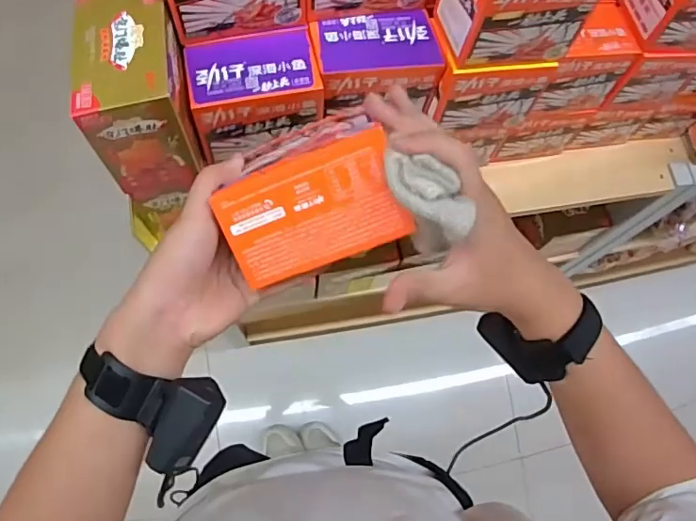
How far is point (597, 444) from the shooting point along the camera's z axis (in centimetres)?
39.9

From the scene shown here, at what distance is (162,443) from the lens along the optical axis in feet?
1.16

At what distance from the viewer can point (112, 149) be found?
46.2cm

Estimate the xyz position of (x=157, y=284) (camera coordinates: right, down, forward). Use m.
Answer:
(-0.122, 0.016, 0.358)

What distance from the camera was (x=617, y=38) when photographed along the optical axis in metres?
0.56

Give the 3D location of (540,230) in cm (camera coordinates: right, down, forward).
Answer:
(35.1, -5.3, 101.2)

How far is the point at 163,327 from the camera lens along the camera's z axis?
363mm

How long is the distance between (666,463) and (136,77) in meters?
0.52

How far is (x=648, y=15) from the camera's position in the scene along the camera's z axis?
0.53m

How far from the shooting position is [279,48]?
0.51 m

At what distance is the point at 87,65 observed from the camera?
423 millimetres

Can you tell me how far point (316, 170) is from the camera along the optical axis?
0.36 metres

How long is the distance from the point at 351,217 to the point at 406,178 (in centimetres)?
4.8

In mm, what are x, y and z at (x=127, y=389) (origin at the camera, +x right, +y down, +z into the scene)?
(-140, 84, 345)

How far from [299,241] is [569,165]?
547 mm
